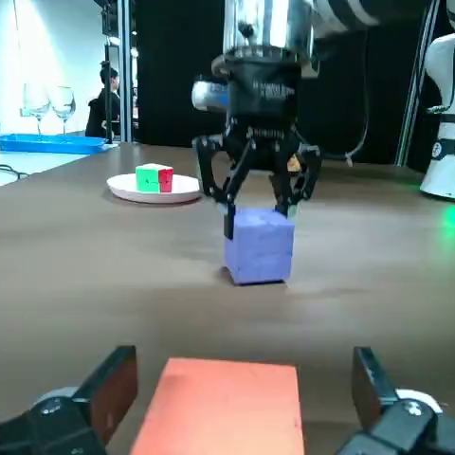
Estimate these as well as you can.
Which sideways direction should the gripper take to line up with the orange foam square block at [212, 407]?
left

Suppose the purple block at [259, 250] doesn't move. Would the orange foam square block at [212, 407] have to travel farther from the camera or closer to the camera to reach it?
farther

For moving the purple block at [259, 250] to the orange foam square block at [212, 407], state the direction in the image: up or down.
down

